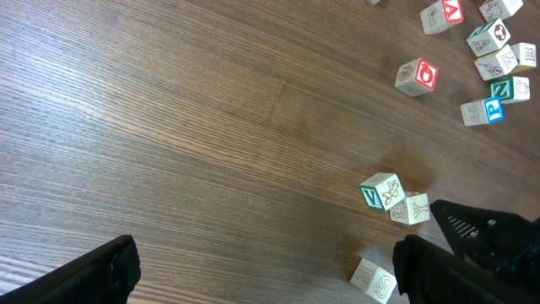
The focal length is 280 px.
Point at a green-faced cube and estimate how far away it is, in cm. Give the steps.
Pixel: (510, 89)
Opposite edges: (509, 77), (509, 102)
Span in pixels = 102 - 77 = 25 px
True span ≈ 3.3 cm
Distance from the camera = focal length * true span / span in pixels = 280 * 3.3 / 25 = 37.0 cm
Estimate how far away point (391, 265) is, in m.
0.319
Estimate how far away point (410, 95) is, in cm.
33.5
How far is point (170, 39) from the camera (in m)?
0.254
